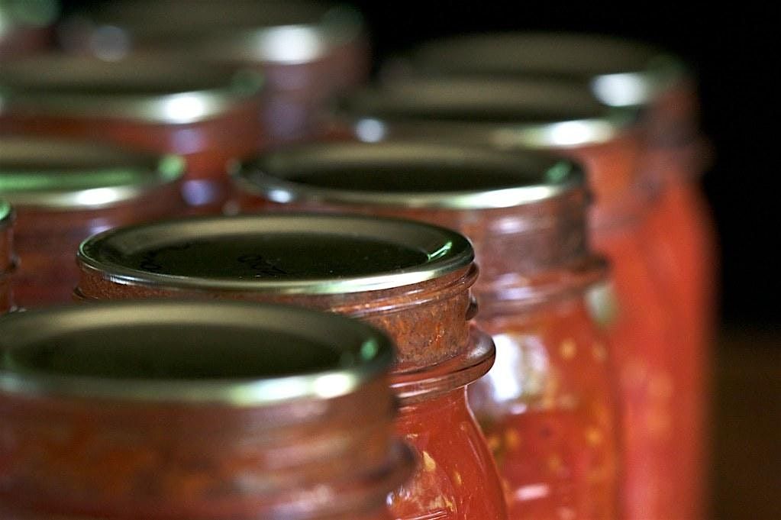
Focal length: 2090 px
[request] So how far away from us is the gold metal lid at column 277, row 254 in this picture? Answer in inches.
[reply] 14.4 in
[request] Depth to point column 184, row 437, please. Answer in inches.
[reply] 11.3 in
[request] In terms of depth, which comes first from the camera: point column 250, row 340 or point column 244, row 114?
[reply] Point column 250, row 340
